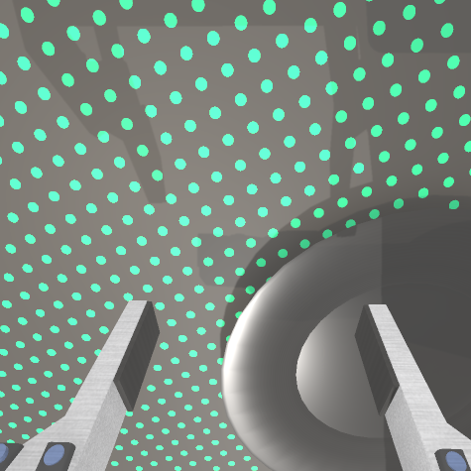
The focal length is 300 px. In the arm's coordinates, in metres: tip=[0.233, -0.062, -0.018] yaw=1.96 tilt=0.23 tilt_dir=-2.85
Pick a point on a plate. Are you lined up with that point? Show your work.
Plate: pixel (451, 315)
Going straight down, the gripper lands at: (256, 263)
Gap right in the picture ≈ 0.127 m
Gap up in the picture ≈ -0.035 m
Picture right, in the arm's axes = (cos(yaw), sin(yaw)) = (cos(1.96), sin(1.96)) = (-0.379, 0.925)
Picture up, in the arm's axes = (-sin(yaw), cos(yaw)) = (-0.925, -0.379)
Move = gap right · picture right + gap up · picture up = 0.127 · (-0.379, 0.925) + (-0.035) · (-0.925, -0.379) = (-0.016, 0.131) m
Goal = tip + move = (0.233, -0.062) + (-0.016, 0.131) = (0.217, 0.069) m
Distance to move = √((-0.016)² + 0.131²) = 0.132 m
Lined up (within 0.02 m)? 0.132 ≥ 0.02, so no
